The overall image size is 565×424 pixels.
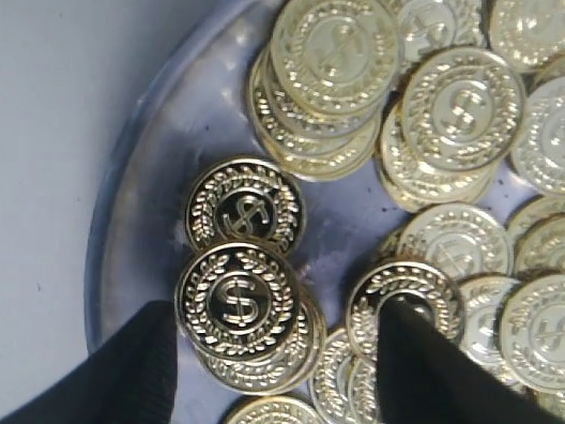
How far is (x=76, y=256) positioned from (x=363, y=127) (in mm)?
85

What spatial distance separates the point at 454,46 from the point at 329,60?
34mm

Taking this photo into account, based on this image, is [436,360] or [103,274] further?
[103,274]

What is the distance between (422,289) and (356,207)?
0.094 ft

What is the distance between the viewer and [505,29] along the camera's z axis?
0.444ft

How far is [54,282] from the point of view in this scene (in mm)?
146

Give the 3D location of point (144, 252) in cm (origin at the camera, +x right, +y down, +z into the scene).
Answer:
(-3.7, 1.1, 14.1)

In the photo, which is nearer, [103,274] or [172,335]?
[172,335]

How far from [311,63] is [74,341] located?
0.100 m

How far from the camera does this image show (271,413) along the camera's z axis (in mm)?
152

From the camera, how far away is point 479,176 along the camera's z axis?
145 millimetres

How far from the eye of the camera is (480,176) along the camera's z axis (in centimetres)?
14.5

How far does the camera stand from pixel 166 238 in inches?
5.60

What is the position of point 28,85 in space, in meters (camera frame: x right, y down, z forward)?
(-0.066, -0.033, 0.136)

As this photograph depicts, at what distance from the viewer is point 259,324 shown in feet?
0.464

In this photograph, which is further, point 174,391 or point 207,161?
point 207,161

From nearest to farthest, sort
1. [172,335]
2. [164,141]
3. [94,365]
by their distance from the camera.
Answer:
[94,365] < [172,335] < [164,141]

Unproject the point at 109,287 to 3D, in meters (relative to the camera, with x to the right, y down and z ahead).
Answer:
(-0.045, 0.020, 0.138)

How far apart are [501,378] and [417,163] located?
6.6 centimetres

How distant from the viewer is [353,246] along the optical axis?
0.150 metres

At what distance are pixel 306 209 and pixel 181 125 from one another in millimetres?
41

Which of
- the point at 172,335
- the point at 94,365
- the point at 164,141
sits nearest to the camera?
the point at 94,365

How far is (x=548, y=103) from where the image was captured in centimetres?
14.3
